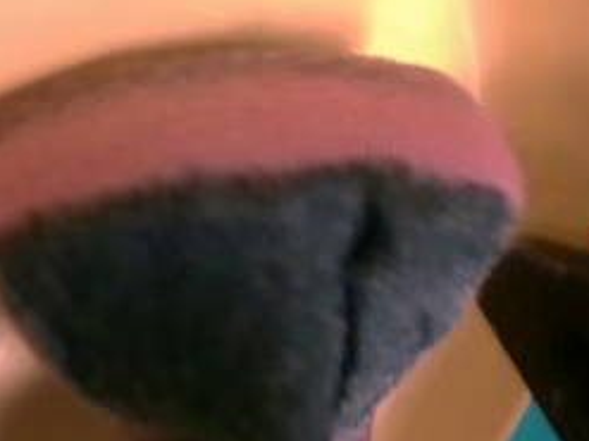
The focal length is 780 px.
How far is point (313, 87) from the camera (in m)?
0.095
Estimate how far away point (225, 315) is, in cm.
8.5
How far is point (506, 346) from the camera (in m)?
0.135
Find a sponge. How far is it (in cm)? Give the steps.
Pixel: (239, 201)
Edge pixels: (62, 71), (416, 357)
Span in pixels = √((416 - 62)² + (357 - 71)²) = 455 px
Physical span ≈ 5.4 cm
Depth = focal length × physical span / span in pixels = 780 × 5.4 / 455 = 9.3 cm
